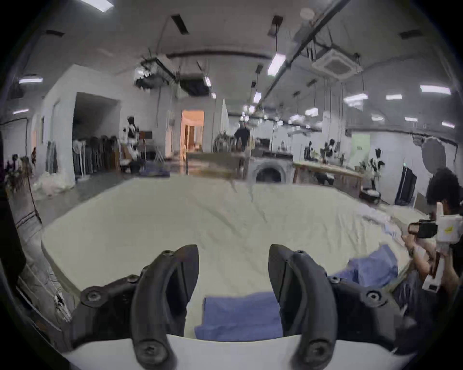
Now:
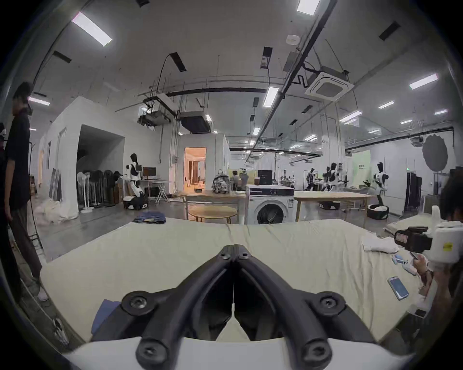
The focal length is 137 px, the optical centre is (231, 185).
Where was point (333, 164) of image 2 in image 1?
[332, 140]
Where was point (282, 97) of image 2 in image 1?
[287, 67]
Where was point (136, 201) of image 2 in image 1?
[133, 164]
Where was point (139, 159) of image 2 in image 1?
[136, 122]
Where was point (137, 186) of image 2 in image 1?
[135, 148]
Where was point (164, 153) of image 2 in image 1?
[161, 117]
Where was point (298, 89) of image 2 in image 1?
[306, 61]
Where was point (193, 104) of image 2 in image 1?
[193, 67]
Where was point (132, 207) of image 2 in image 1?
[129, 170]
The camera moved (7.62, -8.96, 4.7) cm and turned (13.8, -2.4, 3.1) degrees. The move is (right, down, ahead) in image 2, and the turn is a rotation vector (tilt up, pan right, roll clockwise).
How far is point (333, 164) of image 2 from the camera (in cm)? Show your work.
Match in image 1: (332, 140)
Lens distortion: too large to triangulate
Estimated depth ≈ 379.2 cm
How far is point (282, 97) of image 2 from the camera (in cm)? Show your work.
Match in image 1: (287, 67)
Lens distortion: too large to triangulate
Estimated depth ≈ 370.9 cm
